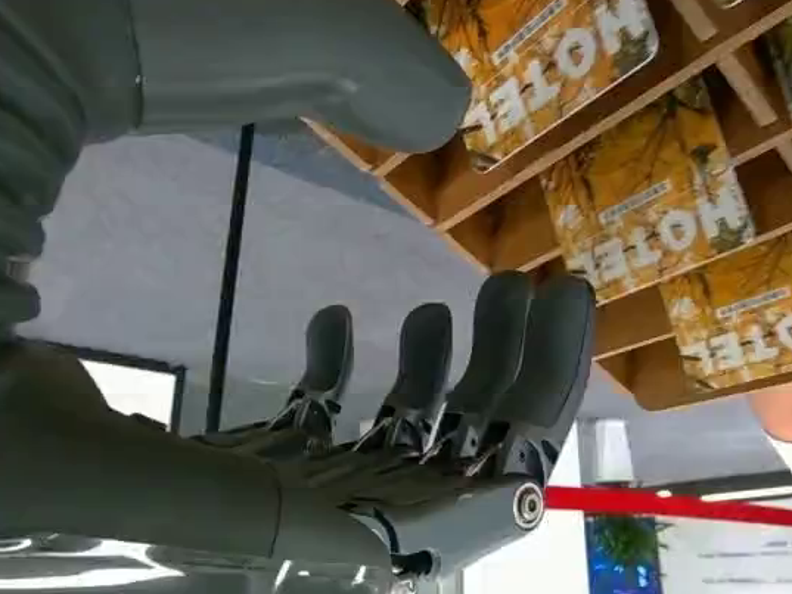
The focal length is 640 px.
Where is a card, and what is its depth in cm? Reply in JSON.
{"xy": [642, 192], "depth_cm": 16.8}
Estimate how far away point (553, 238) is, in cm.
19.3
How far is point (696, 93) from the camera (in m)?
0.155
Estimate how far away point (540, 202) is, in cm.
20.0
